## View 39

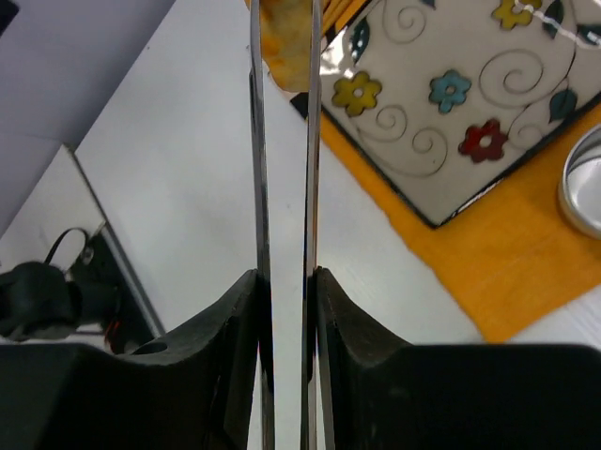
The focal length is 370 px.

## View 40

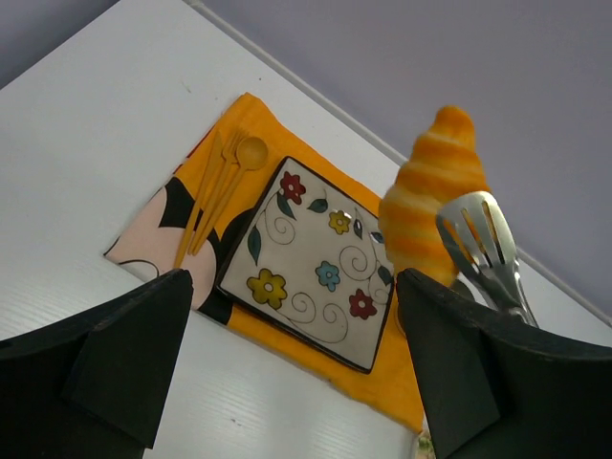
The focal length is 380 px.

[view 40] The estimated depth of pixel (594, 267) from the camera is 737 millimetres.
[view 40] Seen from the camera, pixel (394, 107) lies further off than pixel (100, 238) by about 246 millimetres.
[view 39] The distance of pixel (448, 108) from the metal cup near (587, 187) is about 124 millimetres.
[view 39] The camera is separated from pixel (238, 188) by 440 millimetres.
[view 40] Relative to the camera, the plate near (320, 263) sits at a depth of 463 millimetres.
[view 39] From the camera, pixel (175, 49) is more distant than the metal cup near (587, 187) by 225 millimetres.
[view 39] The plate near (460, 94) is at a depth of 317 millimetres.
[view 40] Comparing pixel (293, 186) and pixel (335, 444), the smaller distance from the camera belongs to pixel (335, 444).
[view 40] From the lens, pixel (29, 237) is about 328 millimetres away.
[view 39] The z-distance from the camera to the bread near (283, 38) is 171 millimetres.
